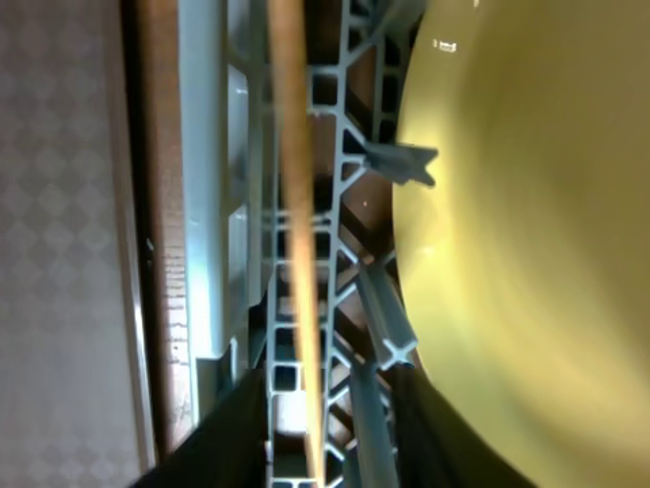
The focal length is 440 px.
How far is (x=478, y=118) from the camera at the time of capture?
0.604 ft

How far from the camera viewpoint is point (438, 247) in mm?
192

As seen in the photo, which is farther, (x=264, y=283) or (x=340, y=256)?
(x=340, y=256)

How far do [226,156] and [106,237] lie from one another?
0.407ft

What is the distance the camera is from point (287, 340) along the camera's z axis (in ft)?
0.701

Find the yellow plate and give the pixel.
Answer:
(570, 244)

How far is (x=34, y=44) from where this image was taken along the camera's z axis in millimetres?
188

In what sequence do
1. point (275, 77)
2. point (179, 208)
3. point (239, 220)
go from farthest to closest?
point (179, 208) → point (275, 77) → point (239, 220)

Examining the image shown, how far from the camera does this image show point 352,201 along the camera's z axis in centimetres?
20.6

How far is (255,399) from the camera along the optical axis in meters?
0.079

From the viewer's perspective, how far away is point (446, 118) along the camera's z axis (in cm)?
18.2

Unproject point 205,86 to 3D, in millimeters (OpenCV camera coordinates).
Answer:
(-29, -38, 106)

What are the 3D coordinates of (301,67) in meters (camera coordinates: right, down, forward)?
(-0.010, -0.073, 0.180)

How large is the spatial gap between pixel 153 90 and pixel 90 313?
115 mm

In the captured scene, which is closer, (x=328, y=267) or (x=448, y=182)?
(x=448, y=182)

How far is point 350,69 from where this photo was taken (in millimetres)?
185

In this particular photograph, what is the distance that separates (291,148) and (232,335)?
9.0 centimetres

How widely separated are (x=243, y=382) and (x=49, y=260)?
0.580 feet
